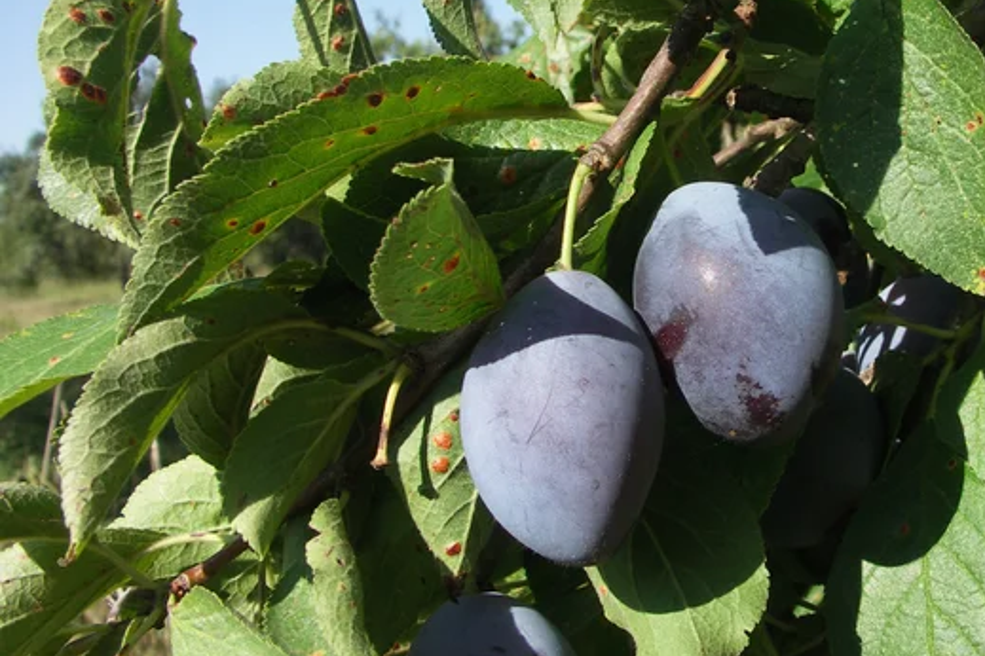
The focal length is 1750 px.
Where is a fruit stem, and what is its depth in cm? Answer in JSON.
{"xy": [572, 215], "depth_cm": 28.5}
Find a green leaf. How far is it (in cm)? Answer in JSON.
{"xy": [310, 164], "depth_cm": 27.6}
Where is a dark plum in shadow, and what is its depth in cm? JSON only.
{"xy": [741, 309], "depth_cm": 27.5}
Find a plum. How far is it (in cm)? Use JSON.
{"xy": [562, 416], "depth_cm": 26.4}
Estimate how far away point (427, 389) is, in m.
0.304
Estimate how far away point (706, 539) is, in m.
0.300
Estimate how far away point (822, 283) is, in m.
0.280
